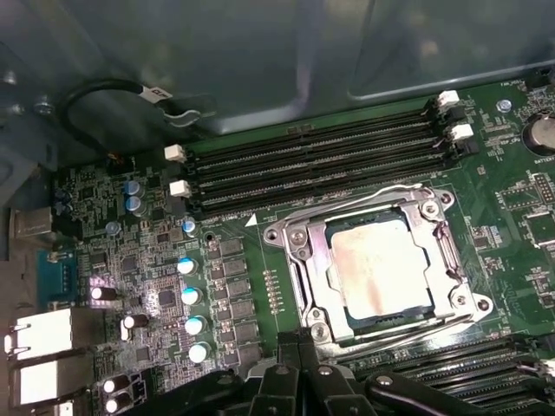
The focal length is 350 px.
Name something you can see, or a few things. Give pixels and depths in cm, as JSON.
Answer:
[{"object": "silvery cpu cover", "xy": [295, 251], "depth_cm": 17.2}]

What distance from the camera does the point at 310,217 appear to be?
17.9 cm

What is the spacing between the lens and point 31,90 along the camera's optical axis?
0.133 meters

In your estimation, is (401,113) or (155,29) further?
(401,113)

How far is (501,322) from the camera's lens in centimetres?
16.5

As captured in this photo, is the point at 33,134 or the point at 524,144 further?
the point at 524,144

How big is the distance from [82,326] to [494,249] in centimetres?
20.1

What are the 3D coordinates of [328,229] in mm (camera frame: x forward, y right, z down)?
(176, 27, 9)

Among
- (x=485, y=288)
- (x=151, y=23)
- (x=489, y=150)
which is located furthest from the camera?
(x=489, y=150)

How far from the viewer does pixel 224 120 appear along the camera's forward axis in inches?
7.53

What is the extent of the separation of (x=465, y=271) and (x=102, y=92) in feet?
0.619

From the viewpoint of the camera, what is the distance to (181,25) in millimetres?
124

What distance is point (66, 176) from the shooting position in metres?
0.191

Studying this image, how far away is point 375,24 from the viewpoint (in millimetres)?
141

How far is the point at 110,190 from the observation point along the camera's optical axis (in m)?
0.188

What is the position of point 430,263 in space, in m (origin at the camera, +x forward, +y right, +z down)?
(0.167, 0.075, 0.025)

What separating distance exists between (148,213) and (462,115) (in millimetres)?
172

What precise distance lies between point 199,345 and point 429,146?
0.513 feet
